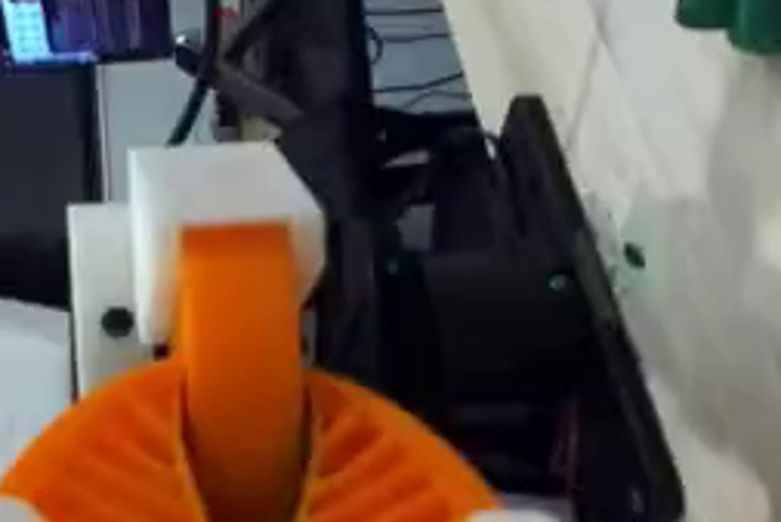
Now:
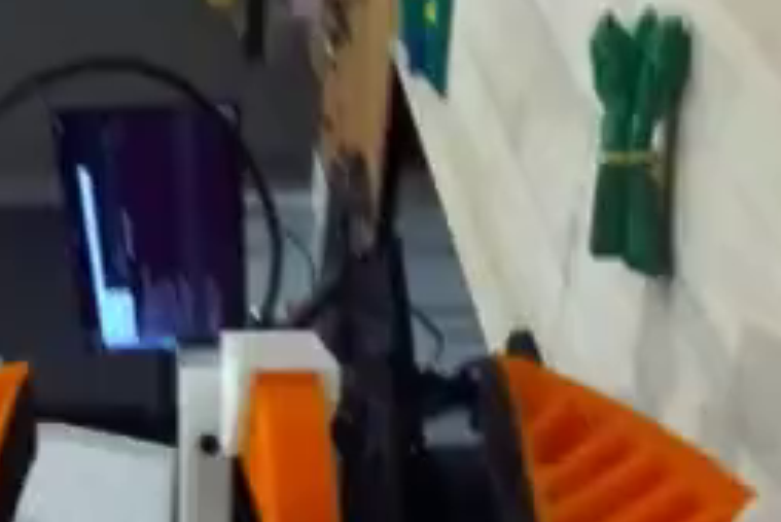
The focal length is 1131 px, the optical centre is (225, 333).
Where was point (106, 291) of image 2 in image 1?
[13, 4]
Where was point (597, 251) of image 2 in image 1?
[685, 22]
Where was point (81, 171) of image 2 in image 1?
out of view
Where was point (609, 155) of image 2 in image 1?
out of view
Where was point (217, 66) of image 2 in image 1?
out of view
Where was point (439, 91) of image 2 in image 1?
out of view
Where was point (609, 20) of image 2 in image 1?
out of view
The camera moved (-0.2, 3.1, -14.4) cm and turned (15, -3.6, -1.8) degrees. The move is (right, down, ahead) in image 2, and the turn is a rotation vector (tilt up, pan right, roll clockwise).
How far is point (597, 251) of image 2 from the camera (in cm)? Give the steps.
In image 1: (685, 22)
Lens distortion: small
With the camera's turn undone = (685, 22) rotated by (-15, 3.6, 1.8) degrees = (757, 337)
Disparity in x = 757 - 597 = 160 px
Pixels from centre = 757 - 225 = 532 px
Depth = (focal length × move right - pixels from centre × move ahead) / disparity = (1131 × (-0.2) - 532 × (-14.4)) / 160 = (-226.2 - (-7660.8)) / 160 = 7434.6 / 160 = 46.5 cm
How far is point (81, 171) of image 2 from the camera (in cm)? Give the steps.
In image 1: out of view, so can't triangulate
Depth by eye ≈ 229.5 cm
